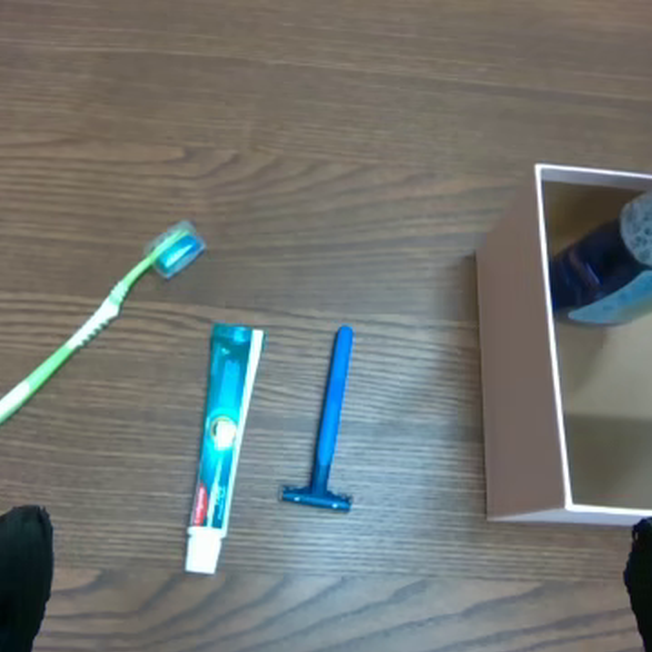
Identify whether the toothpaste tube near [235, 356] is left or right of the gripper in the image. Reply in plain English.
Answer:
To bring the tool in line with the toothpaste tube near [235, 356], nudge it left.
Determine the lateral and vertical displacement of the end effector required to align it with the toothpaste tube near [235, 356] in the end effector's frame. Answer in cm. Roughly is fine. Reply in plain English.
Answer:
To center the toothpaste tube near [235, 356] on the tool axis, the gripper moves 7 cm left and 10 cm down.
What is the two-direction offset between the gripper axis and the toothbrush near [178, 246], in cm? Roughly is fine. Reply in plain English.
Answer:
To center the toothbrush near [178, 246] on the tool axis, the gripper moves 11 cm left and 5 cm down.
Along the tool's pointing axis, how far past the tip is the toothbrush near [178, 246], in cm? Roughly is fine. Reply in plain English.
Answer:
Only counting the approach direction, the toothbrush near [178, 246] is forward of the fingertip plane by 30 cm.
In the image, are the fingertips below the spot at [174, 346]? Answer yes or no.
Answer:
Yes.
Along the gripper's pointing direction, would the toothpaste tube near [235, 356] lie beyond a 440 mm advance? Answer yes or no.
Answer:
No
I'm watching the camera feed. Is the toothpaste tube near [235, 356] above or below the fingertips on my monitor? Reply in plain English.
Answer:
The toothpaste tube near [235, 356] appears above the fingertips in the picture.
